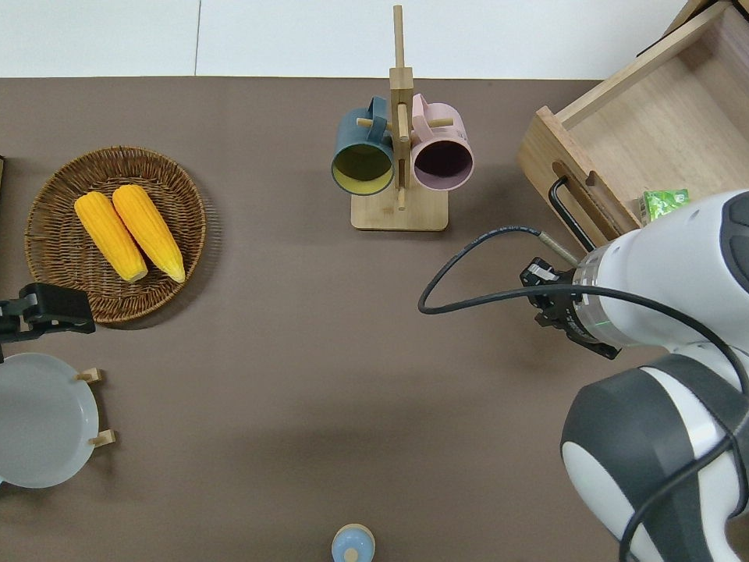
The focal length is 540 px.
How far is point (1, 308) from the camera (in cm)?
42.6
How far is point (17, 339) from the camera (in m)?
0.448
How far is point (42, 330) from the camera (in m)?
0.458
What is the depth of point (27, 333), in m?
0.449
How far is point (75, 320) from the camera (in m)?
0.467
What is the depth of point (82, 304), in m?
0.475
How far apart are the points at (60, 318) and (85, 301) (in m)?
0.032
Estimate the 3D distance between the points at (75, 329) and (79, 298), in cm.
4.0
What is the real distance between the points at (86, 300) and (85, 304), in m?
0.003
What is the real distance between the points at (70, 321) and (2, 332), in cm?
5.0
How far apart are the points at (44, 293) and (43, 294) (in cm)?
0.1
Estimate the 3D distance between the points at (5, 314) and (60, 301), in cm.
3.7
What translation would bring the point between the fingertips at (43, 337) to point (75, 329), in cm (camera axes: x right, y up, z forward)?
4.7, 1.0, -2.6
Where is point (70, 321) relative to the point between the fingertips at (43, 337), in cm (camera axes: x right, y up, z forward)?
5.5, 1.8, -4.4
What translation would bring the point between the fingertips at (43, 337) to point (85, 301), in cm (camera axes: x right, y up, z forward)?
6.7, 3.6, -4.3
